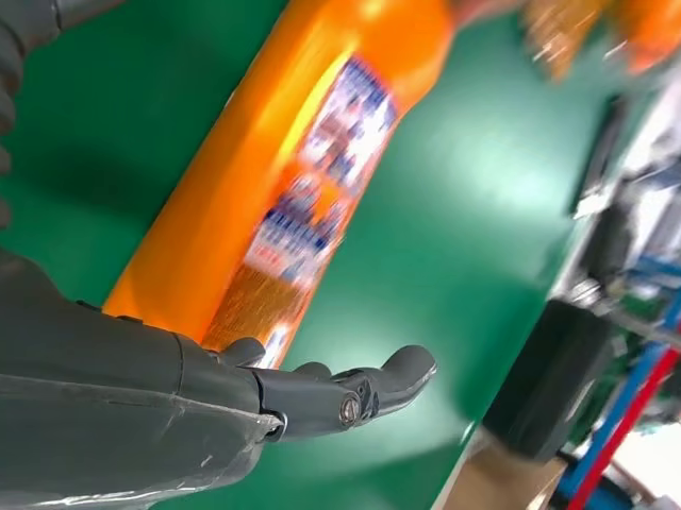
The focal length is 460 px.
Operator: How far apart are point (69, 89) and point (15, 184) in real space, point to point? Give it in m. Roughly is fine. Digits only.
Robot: 0.05
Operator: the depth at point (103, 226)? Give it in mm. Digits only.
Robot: 227
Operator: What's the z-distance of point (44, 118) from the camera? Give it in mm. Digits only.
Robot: 192
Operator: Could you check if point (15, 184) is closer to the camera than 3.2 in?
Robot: no
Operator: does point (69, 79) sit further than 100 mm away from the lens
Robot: yes
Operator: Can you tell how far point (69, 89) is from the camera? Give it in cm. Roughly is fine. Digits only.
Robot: 19
